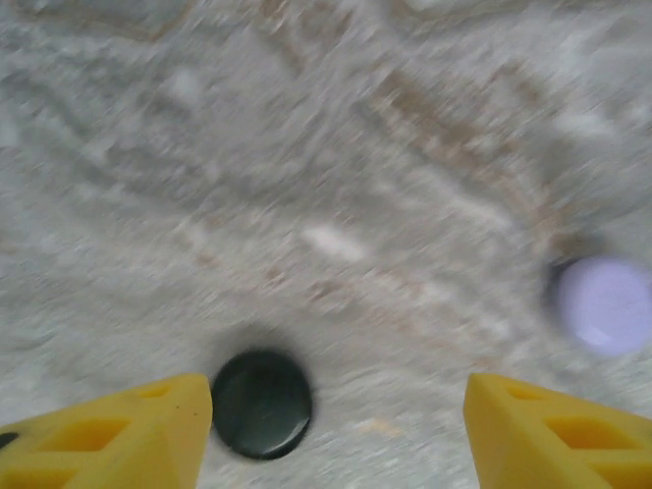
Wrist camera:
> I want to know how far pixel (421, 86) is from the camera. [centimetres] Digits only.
21.5
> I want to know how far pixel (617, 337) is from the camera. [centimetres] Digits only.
19.1
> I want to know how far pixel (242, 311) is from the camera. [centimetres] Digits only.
19.7
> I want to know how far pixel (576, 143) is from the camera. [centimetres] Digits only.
21.8
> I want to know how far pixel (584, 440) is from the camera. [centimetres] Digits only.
6.6
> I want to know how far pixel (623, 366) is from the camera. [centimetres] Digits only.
20.8
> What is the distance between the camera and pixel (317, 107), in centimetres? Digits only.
21.0
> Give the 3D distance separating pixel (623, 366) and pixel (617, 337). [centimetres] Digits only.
3.0
